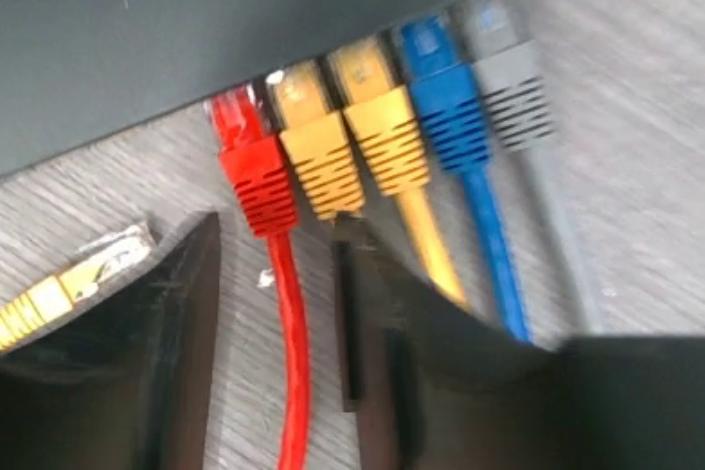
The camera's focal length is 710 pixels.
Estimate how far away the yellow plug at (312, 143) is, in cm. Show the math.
True size ~ 1.4 cm
Edges: (286, 152), (346, 132)
Size in pixels = sqrt((346 - 286)**2 + (152 - 132)**2) = 63 px
Depth = focal length * true size / size in pixels = 710 * 1.4 / 63 = 15.8 cm
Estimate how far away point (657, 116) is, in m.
0.163
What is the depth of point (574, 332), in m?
0.168
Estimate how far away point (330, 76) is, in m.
0.157
